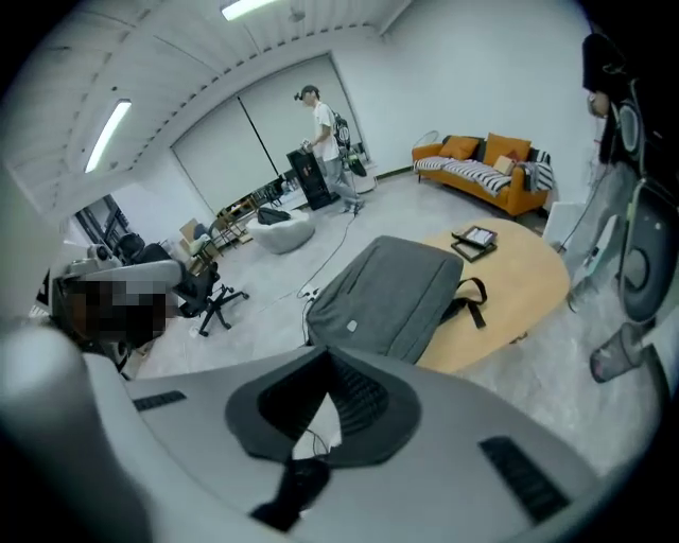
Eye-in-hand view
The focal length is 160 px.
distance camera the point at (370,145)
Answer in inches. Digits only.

94.7

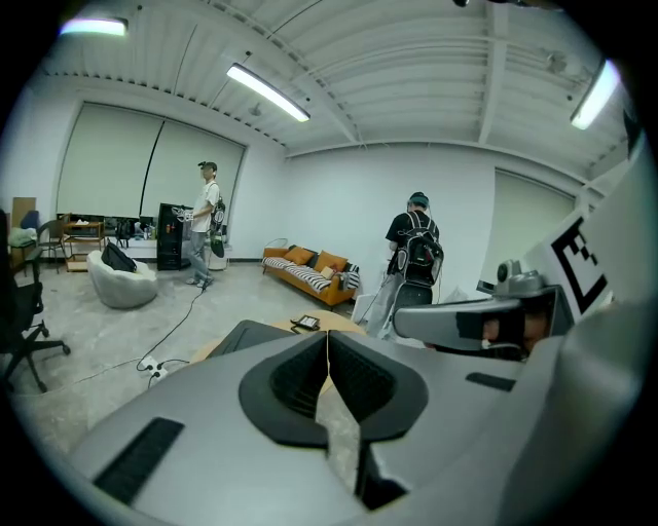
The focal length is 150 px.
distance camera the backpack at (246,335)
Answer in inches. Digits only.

20.2

